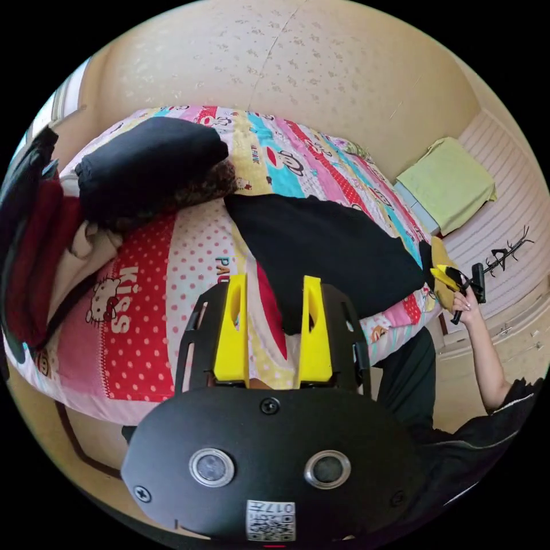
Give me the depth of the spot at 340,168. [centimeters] Maybe 86.8 cm.
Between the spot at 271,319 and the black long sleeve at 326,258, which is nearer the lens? the spot at 271,319
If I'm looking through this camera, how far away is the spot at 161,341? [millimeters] Somewhere near 207 mm.
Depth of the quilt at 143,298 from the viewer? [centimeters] Looks like 22.5 cm.
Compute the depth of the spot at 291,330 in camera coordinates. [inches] Looks like 11.3 in.
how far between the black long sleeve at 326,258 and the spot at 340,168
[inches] ~34.5 in
